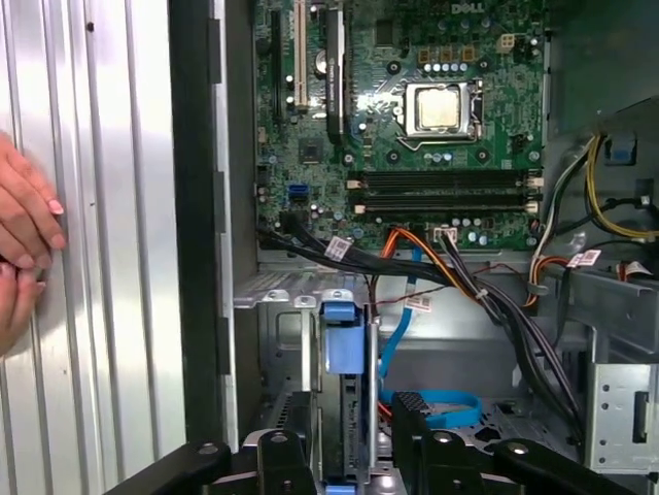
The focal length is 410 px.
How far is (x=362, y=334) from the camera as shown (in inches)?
8.98

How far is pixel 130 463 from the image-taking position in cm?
41.7

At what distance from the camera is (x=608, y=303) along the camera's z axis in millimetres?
256

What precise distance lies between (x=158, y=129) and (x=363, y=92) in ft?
0.646

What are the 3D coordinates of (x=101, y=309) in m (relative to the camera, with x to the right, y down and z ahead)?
(-0.226, 0.056, 0.404)

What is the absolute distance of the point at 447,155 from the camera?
1.130 feet

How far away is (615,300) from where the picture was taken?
0.249 meters

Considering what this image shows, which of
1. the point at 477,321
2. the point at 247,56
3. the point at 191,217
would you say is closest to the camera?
the point at 191,217

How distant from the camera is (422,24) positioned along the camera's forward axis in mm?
343

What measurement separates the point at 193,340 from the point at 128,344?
0.235 meters

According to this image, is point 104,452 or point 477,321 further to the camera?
point 104,452

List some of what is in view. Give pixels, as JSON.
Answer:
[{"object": "blue data cable", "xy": [464, 417]}]

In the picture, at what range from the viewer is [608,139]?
349 millimetres

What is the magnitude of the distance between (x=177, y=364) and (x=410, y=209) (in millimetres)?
270

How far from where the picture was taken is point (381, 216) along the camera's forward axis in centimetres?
35.6

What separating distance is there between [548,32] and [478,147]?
0.112 metres

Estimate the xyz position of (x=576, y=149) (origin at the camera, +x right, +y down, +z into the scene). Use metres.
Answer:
(0.214, -0.090, 0.348)

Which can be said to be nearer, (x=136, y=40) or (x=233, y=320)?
(x=233, y=320)
